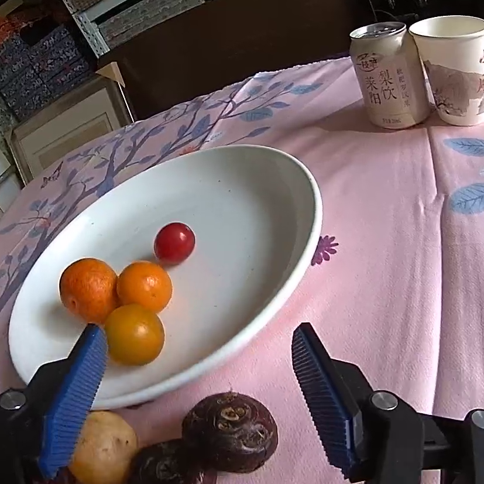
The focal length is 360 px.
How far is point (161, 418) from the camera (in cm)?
18.4
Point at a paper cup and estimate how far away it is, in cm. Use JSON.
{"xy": [456, 74], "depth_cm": 20.7}
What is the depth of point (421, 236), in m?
0.19
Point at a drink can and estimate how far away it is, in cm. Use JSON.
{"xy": [389, 76], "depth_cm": 24.9}
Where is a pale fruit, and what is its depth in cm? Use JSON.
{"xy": [103, 451], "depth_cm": 14.6}
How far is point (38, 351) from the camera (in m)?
0.23
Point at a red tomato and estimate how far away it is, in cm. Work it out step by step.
Location: (174, 242)
Endpoints: (159, 230), (187, 257)
Apparent size = sqrt((187 - 159)^2 + (257 - 230)^2) = 39 px
Physical size: about 2.8 cm
Distance from the camera = focal length * physical size / apparent size = 360 * 2.8 / 39 = 25.8 cm
